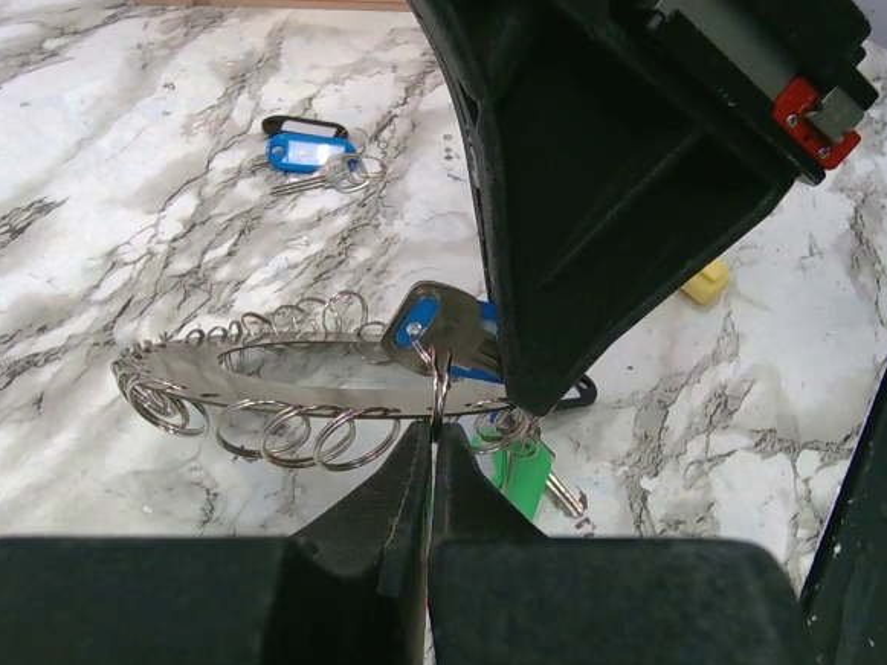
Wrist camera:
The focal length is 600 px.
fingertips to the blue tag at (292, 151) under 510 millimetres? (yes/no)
Yes.

